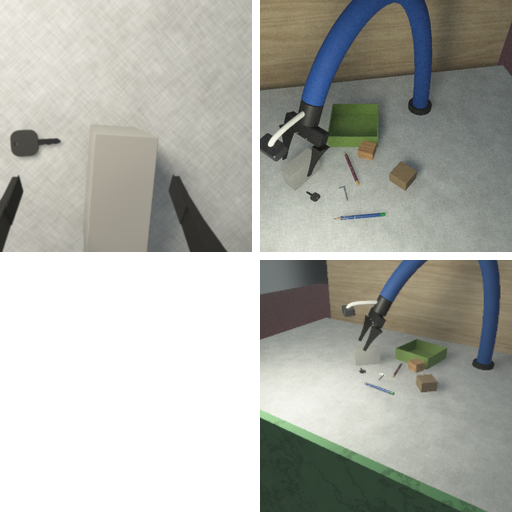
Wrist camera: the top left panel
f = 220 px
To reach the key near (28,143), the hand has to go left.
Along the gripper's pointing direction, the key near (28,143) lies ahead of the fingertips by 8 cm.
